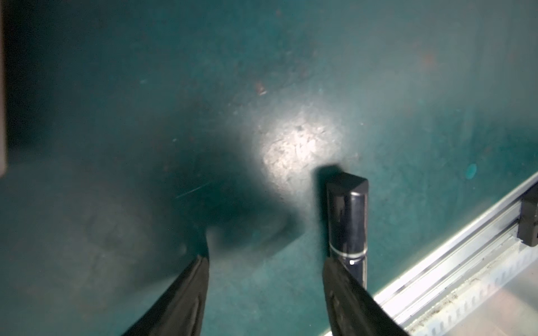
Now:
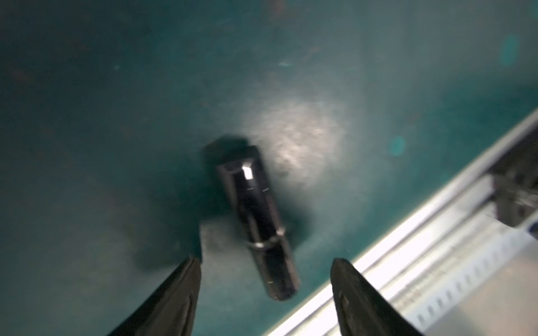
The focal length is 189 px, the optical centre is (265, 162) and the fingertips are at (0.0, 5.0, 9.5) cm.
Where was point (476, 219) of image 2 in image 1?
[504, 236]
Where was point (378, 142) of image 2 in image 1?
[460, 167]
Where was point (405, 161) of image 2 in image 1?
[472, 184]
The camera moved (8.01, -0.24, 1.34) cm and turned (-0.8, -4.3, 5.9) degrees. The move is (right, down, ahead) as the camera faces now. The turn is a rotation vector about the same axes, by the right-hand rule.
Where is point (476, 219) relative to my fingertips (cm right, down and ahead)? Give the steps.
Same point in image 1: (504, 236)
Lens distortion: small
Without the rotation = (504, 236) rotated by (0.8, 4.3, -5.9) degrees = (551, 213)
Parallax in x = 551 − 476 = 75 px
Pixels from centre = 551 − 265 = 286 px
Depth = (focal length × move right − pixels from centre × move ahead) / parallax = (189 × 8.01 − 286 × 1.34) / 75 = (1513.89 − 383.24) / 75 = 1130.65 / 75 = 15.1 cm
Right of the camera ≈ 16.9 cm
Down from the camera ≈ 4.3 cm
Offset = (right, down, depth) − fingertips = (16.9, 4.3, 15.1) − (0.0, 5.0, 9.5) = (16.9, -0.7, 5.6) cm
Between the fingers? no
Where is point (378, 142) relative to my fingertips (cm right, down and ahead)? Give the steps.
Same point in image 1: (460, 167)
Lens distortion: small
Without the rotation = (460, 167) rotated by (0.8, 4.3, -5.9) degrees = (491, 142)
Parallax in x = 491 − 378 = 113 px
Pixels from centre = 491 − 265 = 226 px
Depth = (focal length × move right − pixels from centre × move ahead) / parallax = (189 × 8.01 − 226 × 1.34) / 113 = (1513.89 − 302.84) / 113 = 1211.05 / 113 = 10.7 cm
Right of the camera = (x − centre x) × depth / focal length = (378 − 265) × 10.7 / 189 = 6.4 cm
Down from the camera = (y − centre y) × depth / focal length = (142 − 162) × 10.7 / 189 = -1.1 cm
Offset = (right, down, depth) − fingertips = (6.4, -1.1, 10.7) − (0.0, 5.0, 9.5) = (6.4, -6.1, 1.2) cm
Between the fingers? no
